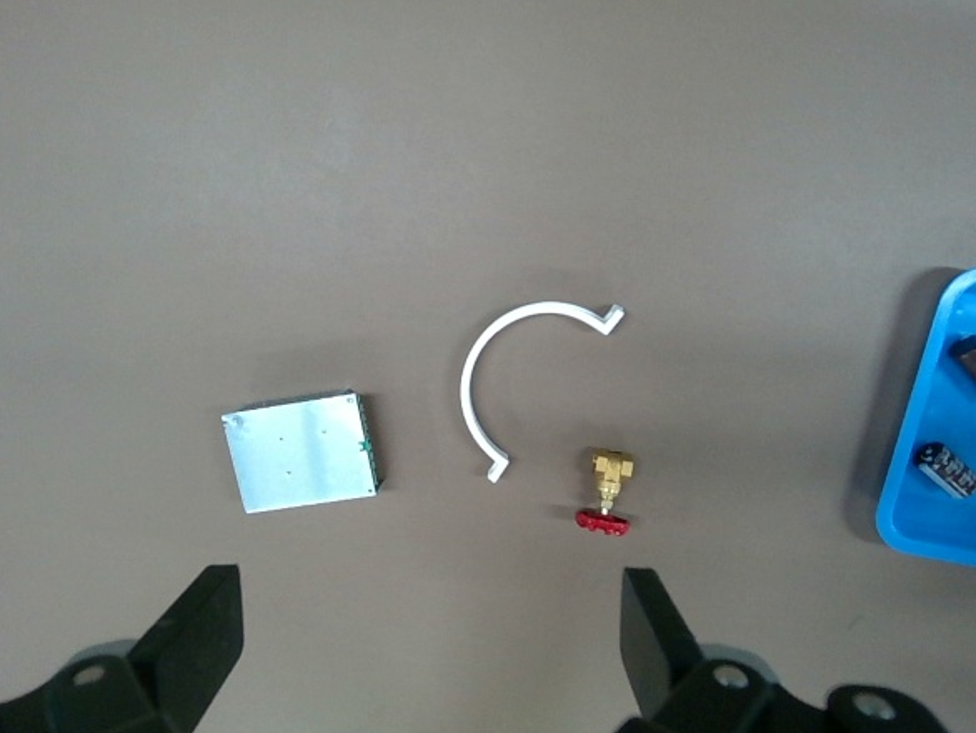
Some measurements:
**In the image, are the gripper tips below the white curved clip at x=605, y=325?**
Yes.

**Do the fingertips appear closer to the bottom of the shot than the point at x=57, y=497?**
Yes.

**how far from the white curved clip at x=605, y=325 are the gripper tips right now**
442 mm.

